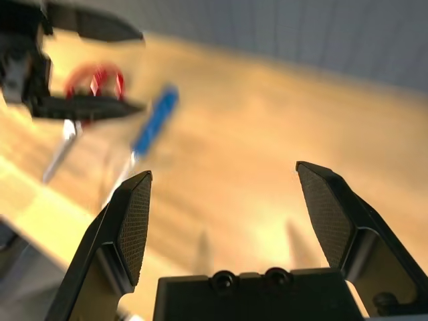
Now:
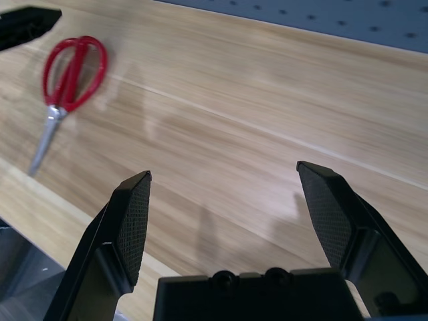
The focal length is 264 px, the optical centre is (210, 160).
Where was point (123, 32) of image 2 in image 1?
[138, 64]
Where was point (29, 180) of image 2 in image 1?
[42, 190]
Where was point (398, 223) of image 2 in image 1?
hidden
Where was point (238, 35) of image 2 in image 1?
[239, 72]
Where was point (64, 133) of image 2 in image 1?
[79, 148]
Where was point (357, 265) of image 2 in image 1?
on the gripper
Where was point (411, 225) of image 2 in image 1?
hidden
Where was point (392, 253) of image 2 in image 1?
on the gripper
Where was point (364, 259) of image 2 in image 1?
on the gripper
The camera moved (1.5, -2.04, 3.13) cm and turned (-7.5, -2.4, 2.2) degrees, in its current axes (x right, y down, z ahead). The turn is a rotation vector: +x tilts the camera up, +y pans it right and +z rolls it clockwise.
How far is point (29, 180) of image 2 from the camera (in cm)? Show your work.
Match in image 1: (42, 190)
Lens distortion: small
With the camera's turn undone = (42, 190) rotated by (7.5, 2.4, -2.2) degrees = (59, 161)
Disparity in x = 59 − 29 = 30 px
Pixels from centre = 59 − 210 = -151 px
Depth = (focal length × move right − pixels from centre × move ahead) / disparity = (264 × 1.5 − (-151) × 3.13) / 30 = (396 − (-472.63)) / 30 = 868.63 / 30 = 29.0 cm
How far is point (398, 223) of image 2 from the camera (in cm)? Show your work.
Match in image 1: hidden, so can't triangulate
Estimated depth ≈ 19.5 cm
